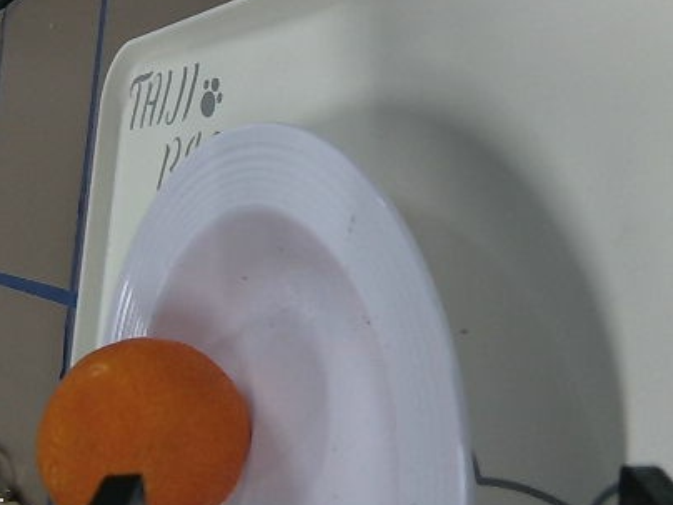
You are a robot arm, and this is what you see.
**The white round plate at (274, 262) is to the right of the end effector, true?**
no

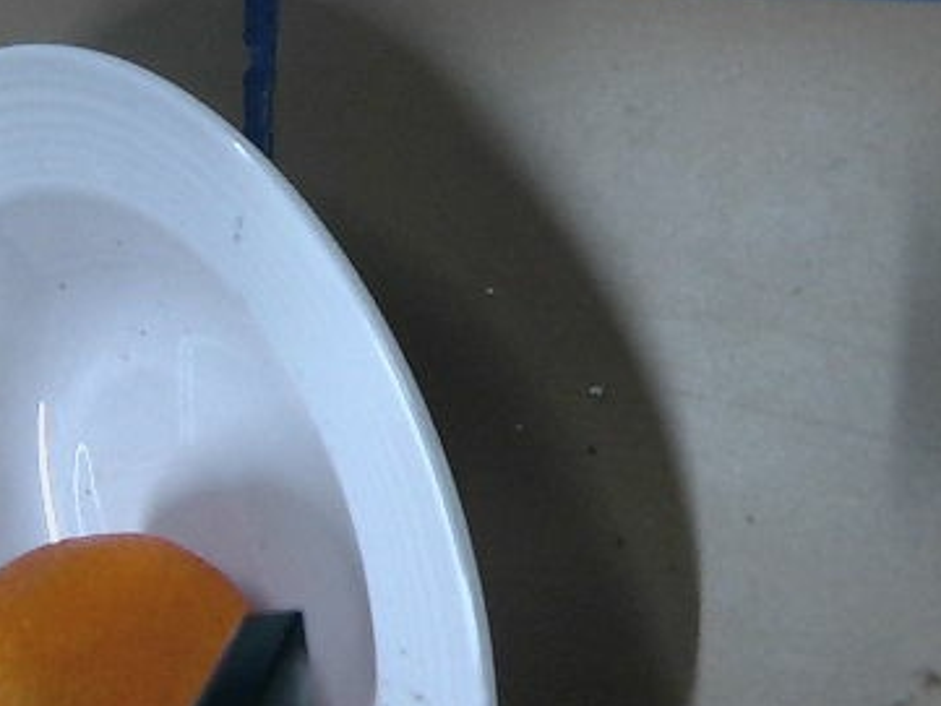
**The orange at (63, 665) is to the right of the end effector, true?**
no

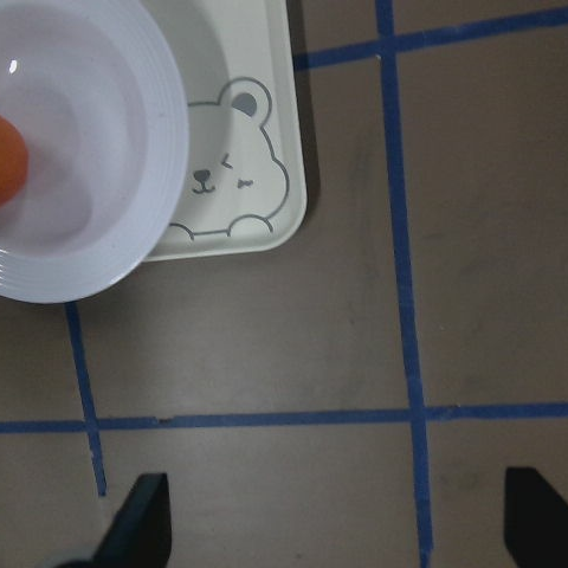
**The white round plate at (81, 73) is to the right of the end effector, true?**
no

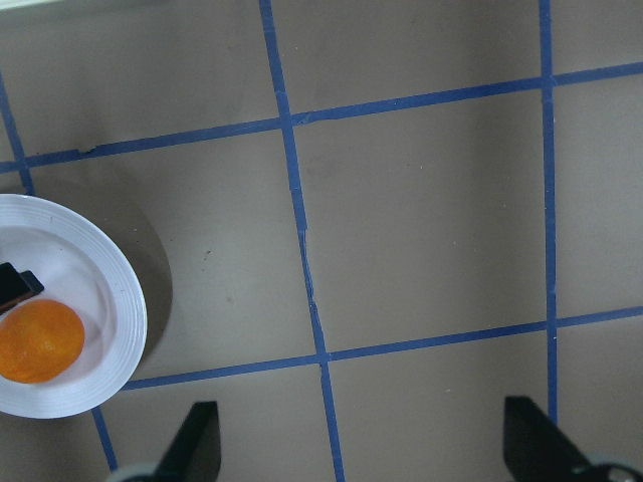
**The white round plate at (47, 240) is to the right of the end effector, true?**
no

